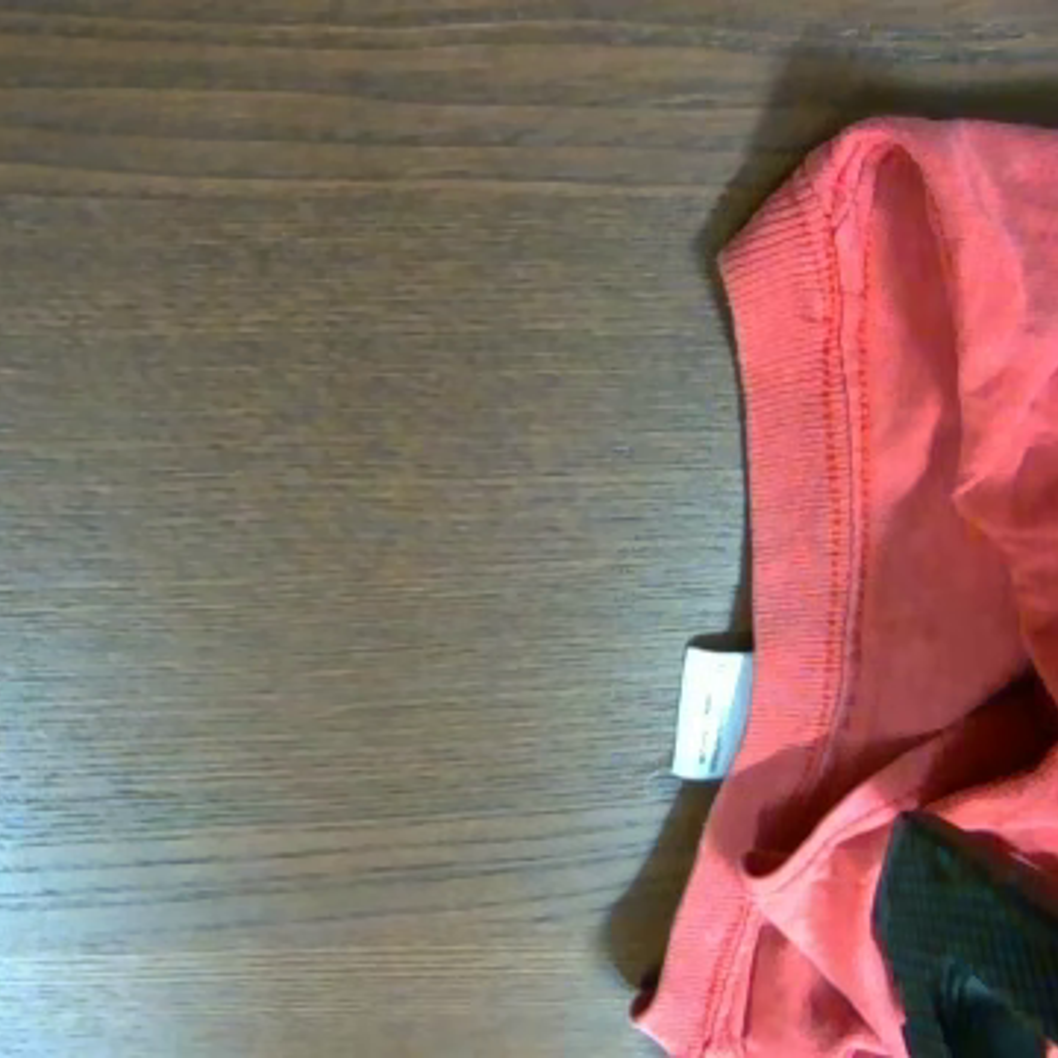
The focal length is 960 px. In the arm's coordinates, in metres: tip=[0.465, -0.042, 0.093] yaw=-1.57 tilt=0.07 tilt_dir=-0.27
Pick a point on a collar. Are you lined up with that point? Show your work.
Collar: pixel (797, 504)
Where the gripper would land: (412, 511)
Gap right in the image ≈ 0.076 m
Gap up in the image ≈ 0.003 m
Image right, in the arm's axes = (cos(yaw), sin(yaw)) = (cos(-1.57), sin(-1.57)) = (0.001, -1.000)
Image up, in the arm's axes = (-sin(yaw), cos(yaw)) = (1.000, 0.001)
Move = gap right * image right + gap up * image up = 0.076 * (0.001, -1.000) + 0.003 * (1.000, 0.001) = (0.003, -0.076) m
Goal = tip + move = (0.465, -0.042) + (0.003, -0.076) = (0.468, -0.118) m
Length of the move = sqrt(0.003^2 + (-0.076)^2) = 0.076 m
Lined up (within 0.02 m)? 0.076 >= 0.02, so no
